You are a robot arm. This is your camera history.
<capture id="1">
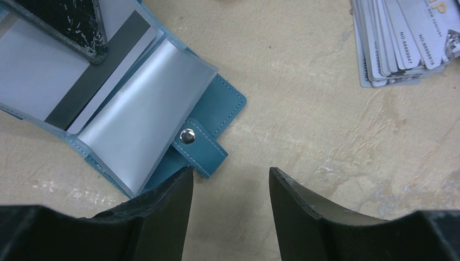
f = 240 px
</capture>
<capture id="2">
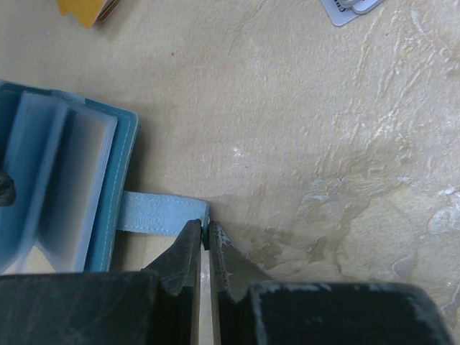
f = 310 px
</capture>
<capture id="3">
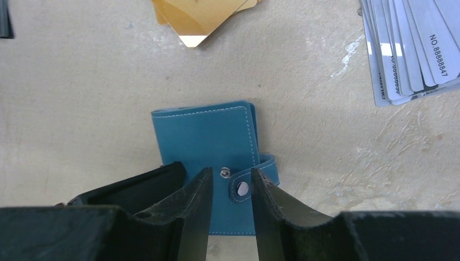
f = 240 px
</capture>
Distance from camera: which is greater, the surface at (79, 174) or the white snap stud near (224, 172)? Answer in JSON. {"answer": "surface at (79, 174)"}
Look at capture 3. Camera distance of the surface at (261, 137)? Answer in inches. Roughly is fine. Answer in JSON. {"answer_in": 7}
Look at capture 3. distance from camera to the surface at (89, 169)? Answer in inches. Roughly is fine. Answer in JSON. {"answer_in": 8}
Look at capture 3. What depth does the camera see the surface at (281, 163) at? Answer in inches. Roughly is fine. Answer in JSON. {"answer_in": 7}
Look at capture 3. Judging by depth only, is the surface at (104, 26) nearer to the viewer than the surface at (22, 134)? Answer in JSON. {"answer": true}
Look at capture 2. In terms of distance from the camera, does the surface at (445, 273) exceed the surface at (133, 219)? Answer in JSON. {"answer": false}
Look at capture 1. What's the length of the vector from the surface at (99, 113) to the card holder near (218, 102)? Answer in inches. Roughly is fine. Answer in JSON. {"answer_in": 3}
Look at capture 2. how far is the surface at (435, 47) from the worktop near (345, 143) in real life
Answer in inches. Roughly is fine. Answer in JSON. {"answer_in": 2}
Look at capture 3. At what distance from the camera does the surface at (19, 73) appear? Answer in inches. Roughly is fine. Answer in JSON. {"answer_in": 8}
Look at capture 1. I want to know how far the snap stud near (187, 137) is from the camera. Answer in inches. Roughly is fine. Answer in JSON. {"answer_in": 6}
